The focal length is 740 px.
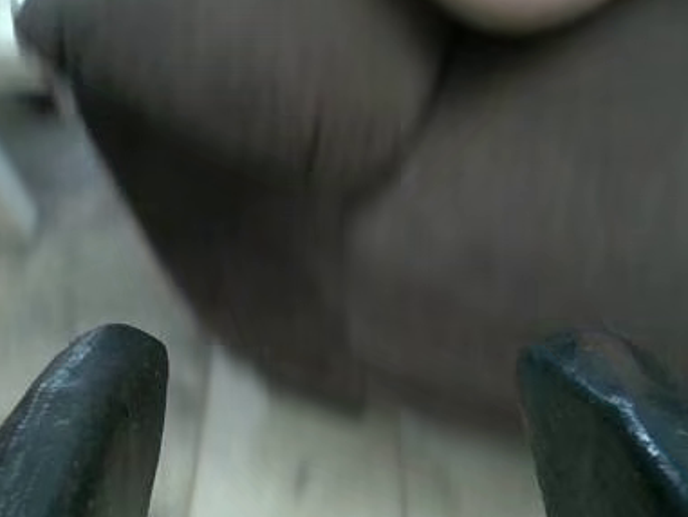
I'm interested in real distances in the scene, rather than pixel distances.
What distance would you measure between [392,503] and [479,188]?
0.431 metres

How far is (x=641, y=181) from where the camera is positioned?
0.462m

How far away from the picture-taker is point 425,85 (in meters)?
0.487

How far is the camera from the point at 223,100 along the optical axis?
0.431 metres

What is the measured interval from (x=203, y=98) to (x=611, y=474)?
1.286 ft

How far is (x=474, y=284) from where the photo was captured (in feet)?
1.628

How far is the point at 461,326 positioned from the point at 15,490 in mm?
477

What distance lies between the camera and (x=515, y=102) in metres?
0.503

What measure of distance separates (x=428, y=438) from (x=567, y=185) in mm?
439

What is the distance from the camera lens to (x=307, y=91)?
0.427 metres

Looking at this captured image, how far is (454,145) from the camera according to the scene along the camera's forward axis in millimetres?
498

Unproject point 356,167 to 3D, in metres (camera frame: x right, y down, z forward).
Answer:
(0.007, -0.056, 0.461)

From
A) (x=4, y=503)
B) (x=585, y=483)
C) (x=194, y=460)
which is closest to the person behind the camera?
(x=4, y=503)

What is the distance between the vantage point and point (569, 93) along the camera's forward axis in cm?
49.8

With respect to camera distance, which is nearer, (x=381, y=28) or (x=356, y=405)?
(x=381, y=28)

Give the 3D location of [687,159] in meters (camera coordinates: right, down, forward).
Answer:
(0.205, -0.058, 0.460)

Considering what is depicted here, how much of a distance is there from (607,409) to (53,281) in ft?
3.403

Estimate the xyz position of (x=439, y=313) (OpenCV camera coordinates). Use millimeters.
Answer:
(67, 39, 522)

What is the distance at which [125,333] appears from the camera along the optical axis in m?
0.092

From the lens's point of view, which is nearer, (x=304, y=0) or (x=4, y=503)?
(x=4, y=503)

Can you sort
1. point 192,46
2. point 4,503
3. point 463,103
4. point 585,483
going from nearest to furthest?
point 4,503 → point 585,483 → point 192,46 → point 463,103

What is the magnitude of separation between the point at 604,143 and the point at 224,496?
1.810 ft

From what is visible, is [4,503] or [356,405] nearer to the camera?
[4,503]
